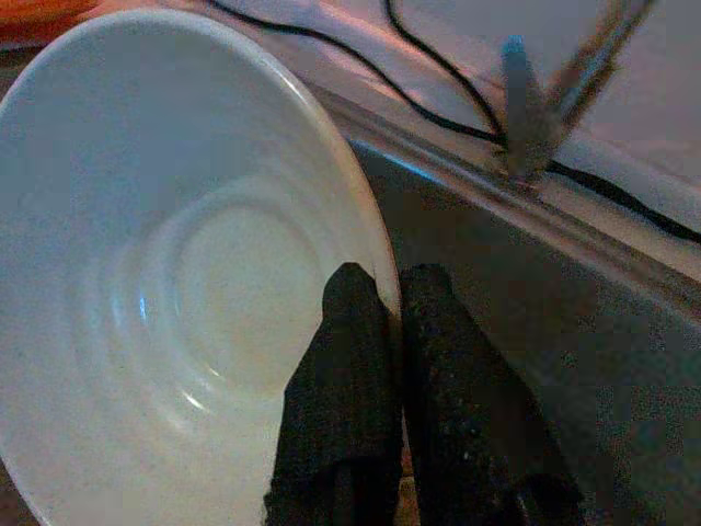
Q1. At what distance from the camera does point 440,72 appear?
A1. About 32.0 cm

Q2. How far does the camera sit from point 298,106?
A2. About 8.5 cm

Q3. Tell me the distance from the viewpoint to point 347,84.
A3. About 33.0 cm

